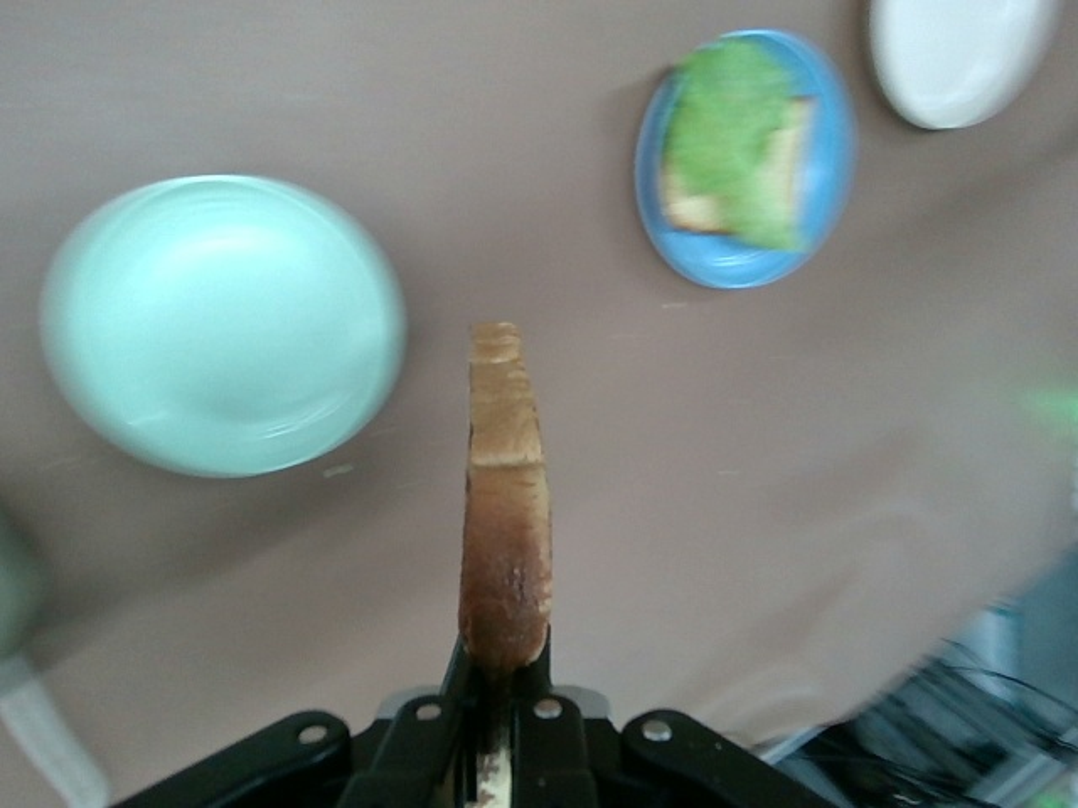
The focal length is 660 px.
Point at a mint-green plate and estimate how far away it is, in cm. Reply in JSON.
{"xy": [223, 315], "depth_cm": 43.9}
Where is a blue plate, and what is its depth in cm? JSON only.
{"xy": [720, 261], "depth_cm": 55.9}
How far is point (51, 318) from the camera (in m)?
0.409
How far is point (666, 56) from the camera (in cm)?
50.0
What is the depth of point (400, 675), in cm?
59.2
